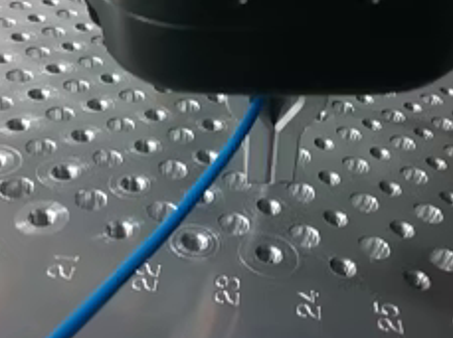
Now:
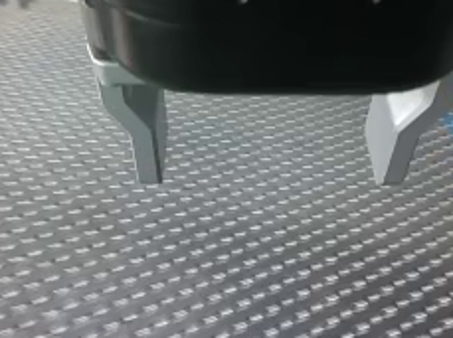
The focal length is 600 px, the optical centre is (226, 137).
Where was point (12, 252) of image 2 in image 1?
out of view
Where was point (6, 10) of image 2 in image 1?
out of view
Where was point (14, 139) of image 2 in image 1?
out of view
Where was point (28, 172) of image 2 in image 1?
out of view
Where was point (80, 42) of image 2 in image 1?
out of view
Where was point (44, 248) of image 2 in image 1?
out of view
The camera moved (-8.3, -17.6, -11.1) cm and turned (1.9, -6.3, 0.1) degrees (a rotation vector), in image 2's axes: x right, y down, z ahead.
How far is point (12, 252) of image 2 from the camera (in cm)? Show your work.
In image 1: out of view, so can't triangulate
Estimated depth ≈ 42.6 cm
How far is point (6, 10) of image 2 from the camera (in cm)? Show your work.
In image 1: out of view, so can't triangulate
Estimated depth ≈ 79.4 cm
